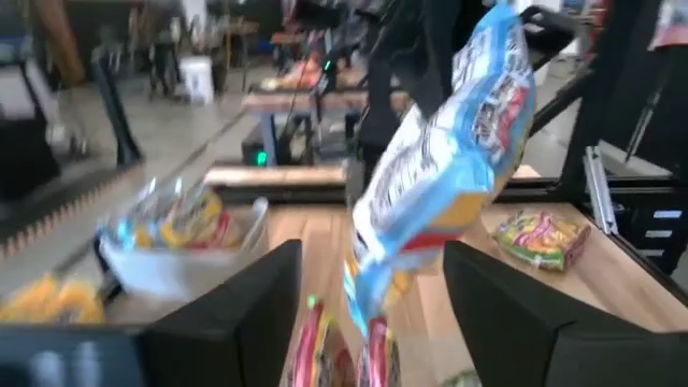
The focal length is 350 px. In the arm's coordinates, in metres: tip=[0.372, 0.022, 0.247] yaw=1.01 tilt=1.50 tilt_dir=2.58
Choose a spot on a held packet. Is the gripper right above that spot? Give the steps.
Held packet: at (441, 183)
Spot straight below the gripper: below the image
Gap right in the image ≈ 0.024 m
Gap up in the image ≈ 0.021 m
Image right, in the arm's axes = (cos(yaw), sin(yaw)) = (cos(1.01), sin(1.01)) = (0.532, 0.847)
Image up, in the arm's axes = (-sin(yaw), cos(yaw)) = (-0.847, 0.532)
Move = gap right · image right + gap up · image up = 0.024 · (0.532, 0.847) + 0.021 · (-0.847, 0.532) = (-0.005, 0.032) m
Target = tip + move = (0.372, 0.022) + (-0.005, 0.032) = (0.367, 0.054) m
Length of the move = √((-0.005)² + 0.032²) = 0.032 m
Lined up (within 0.02 m)? 0.032 ≥ 0.02, so no
